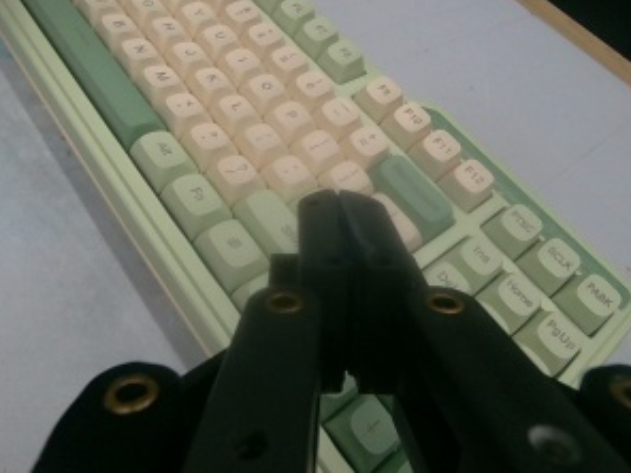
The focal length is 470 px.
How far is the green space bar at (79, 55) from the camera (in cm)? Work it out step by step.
Real span ≈ 1.7 cm
Edge pixels: (67, 65), (99, 40)
Span in the image = √((99 − 67)² + (65 − 40)²) = 41 px
Depth = focal length × real span ÷ span in the image = 470 × 1.7 ÷ 41 = 19.5 cm
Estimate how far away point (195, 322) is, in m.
0.156
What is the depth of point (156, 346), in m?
0.159
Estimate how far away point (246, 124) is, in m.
0.190
